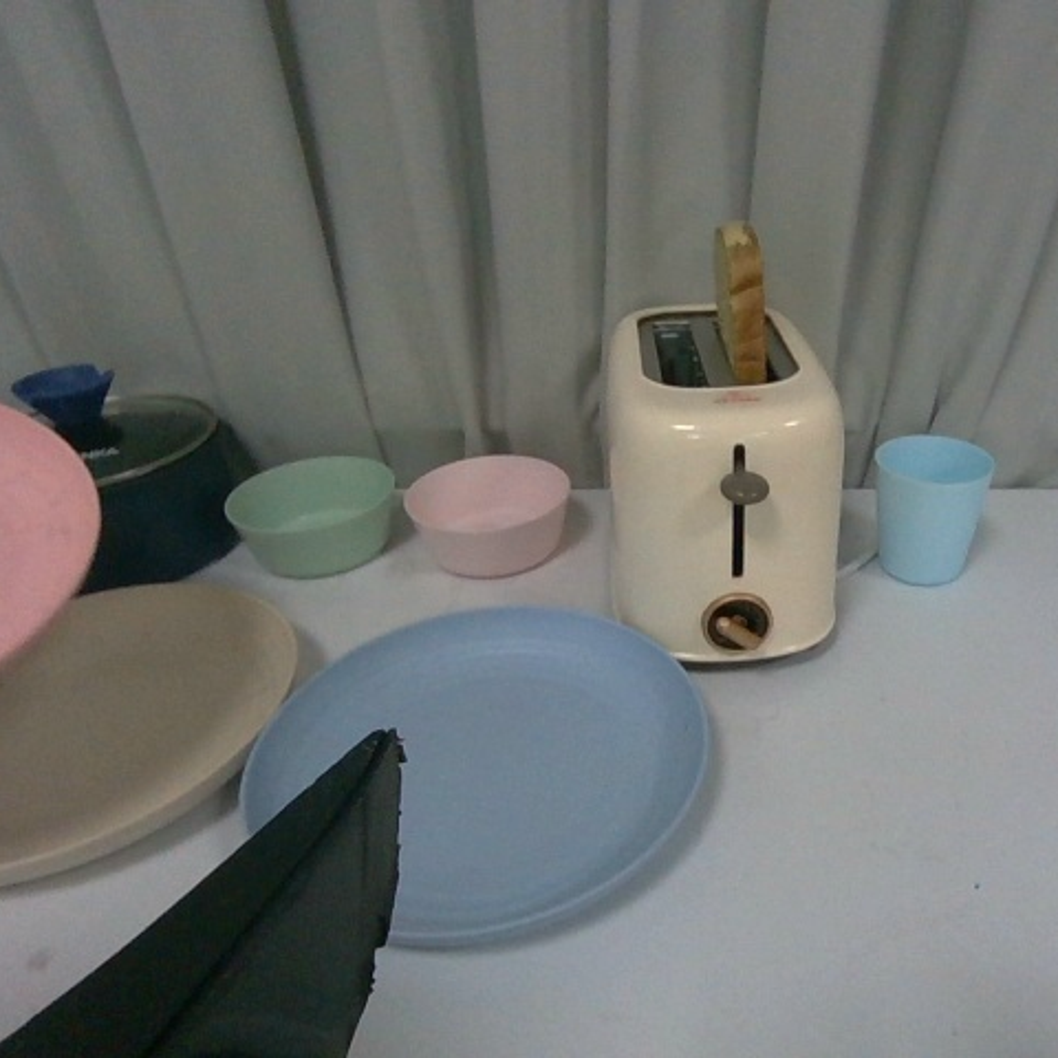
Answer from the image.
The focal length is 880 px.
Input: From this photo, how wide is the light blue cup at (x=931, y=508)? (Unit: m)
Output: Around 0.065 metres.
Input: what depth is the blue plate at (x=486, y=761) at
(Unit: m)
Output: Around 0.454 metres.
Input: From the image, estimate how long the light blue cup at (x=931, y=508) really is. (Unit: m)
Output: Around 0.103 metres.
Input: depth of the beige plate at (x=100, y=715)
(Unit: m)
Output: Around 0.491 metres.
